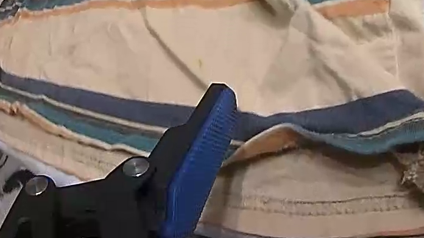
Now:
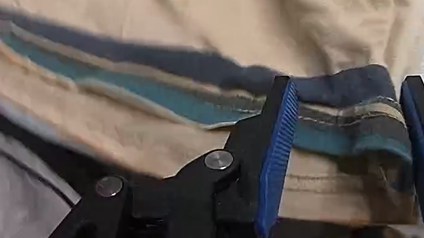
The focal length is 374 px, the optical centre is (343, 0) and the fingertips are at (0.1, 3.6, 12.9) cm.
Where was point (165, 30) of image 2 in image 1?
[186, 89]
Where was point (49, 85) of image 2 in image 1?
[85, 148]
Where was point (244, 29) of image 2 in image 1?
[259, 79]
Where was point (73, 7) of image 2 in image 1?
[97, 74]
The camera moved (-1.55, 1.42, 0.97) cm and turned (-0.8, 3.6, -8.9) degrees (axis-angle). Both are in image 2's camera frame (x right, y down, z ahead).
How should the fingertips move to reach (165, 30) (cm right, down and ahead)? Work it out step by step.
Same point in image 1: (186, 89)
Lens distortion: too large to triangulate
Estimated depth ≈ 16.1 cm
Right of the camera ≈ -8.4 cm
Down from the camera ≈ 1.4 cm
From the fingertips = (right, down, depth) - fingertips = (-8.4, 1.4, 16.1) - (0.1, 3.6, 12.9) = (-8.5, -2.2, 3.2) cm
Would the fingertips close on that exact spot? no
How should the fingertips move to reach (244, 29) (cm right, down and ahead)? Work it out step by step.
Same point in image 1: (259, 79)
Lens distortion: small
Without the rotation = (259, 79) rotated by (0.8, -3.6, 8.9) degrees = (223, 59)
Disparity in y = 59 - 29 = 30 px
Pixels from centre = 59 - 0 = 59 px
Depth = (focal length · move down - pixels from centre · move ahead) / disparity = (374 · 1.42 - 59 · 0.97) / 30 = (531.08 - 57.23) / 30 = 473.85 / 30 = 15.8 cm
Right of the camera = (x - centre x) · depth / focal length = (244 - 343) · 15.8 / 374 = -4.2 cm
Down from the camera = (y - centre y) · depth / focal length = (29 - 0) · 15.8 / 374 = 1.2 cm
From the fingertips = (right, down, depth) - fingertips = (-4.2, 1.2, 15.8) - (0.1, 3.6, 12.9) = (-4.3, -2.4, 2.9) cm
Would the fingertips close on that exact spot? no
